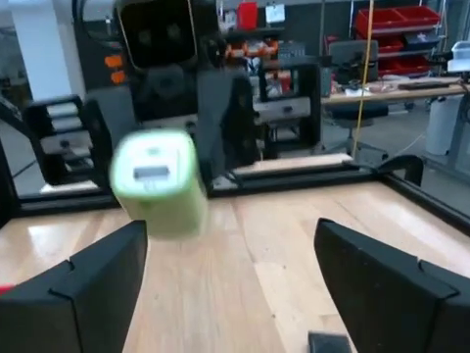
Give me the fingertip distance to the green block.
(A) 4.9 centimetres
(B) 13.3 centimetres
(C) 8.1 centimetres
(D) 2.9 centimetres
D
